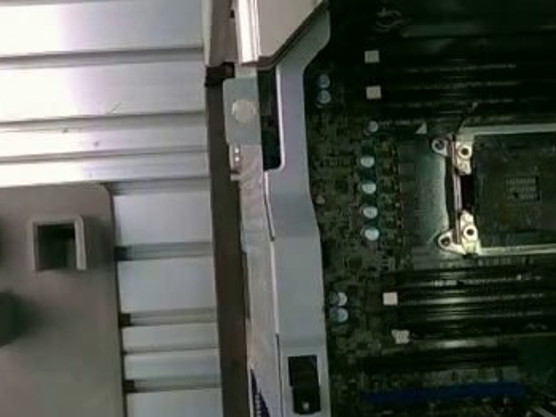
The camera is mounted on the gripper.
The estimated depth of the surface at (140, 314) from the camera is 373 millimetres.
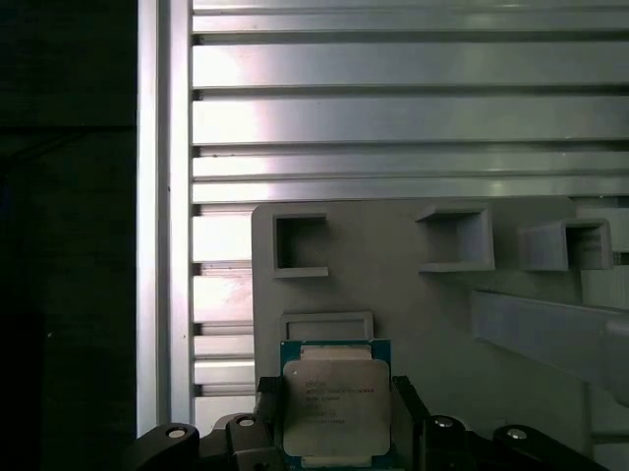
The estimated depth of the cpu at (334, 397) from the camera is 151 millimetres.
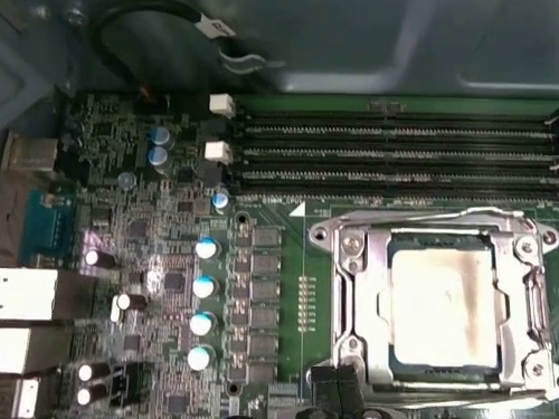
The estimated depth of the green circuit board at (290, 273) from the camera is 178 millimetres.
